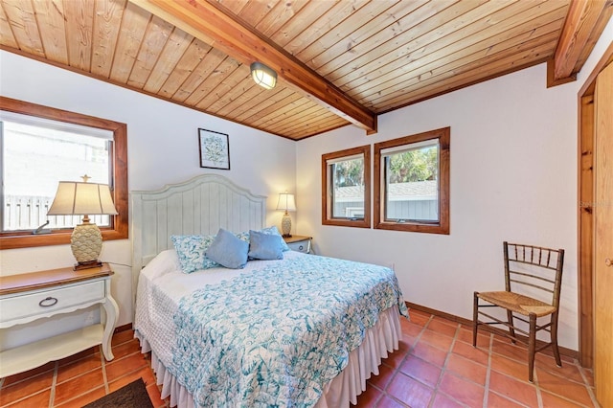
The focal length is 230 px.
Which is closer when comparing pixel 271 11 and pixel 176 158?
pixel 271 11

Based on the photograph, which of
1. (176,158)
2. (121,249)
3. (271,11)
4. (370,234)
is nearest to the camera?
(271,11)

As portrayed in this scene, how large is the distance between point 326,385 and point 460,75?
8.85ft

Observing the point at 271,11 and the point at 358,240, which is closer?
the point at 271,11

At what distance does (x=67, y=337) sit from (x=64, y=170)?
1384 mm

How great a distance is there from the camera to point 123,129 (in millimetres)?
2246

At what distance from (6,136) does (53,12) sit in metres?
1.07

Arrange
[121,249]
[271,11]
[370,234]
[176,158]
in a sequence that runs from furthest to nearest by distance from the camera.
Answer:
1. [370,234]
2. [176,158]
3. [121,249]
4. [271,11]

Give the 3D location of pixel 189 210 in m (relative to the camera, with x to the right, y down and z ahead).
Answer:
(-1.32, 0.07, 2.61)

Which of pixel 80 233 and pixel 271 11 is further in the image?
pixel 80 233

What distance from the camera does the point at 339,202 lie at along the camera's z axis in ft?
11.9

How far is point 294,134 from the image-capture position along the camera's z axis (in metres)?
3.81

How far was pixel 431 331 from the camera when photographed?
7.45 feet

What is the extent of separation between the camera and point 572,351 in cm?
184

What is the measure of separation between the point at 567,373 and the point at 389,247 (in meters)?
1.66

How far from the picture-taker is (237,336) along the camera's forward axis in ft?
3.60

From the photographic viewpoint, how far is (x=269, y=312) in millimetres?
1274

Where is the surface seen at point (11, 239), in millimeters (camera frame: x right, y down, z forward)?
(-2226, 271, 1743)

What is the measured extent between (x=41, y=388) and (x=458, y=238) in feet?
11.9

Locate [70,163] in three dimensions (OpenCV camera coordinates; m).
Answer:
(-2.09, -0.36, 2.05)

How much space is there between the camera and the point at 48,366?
1791 millimetres

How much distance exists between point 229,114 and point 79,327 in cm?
262

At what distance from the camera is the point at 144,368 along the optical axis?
5.87ft
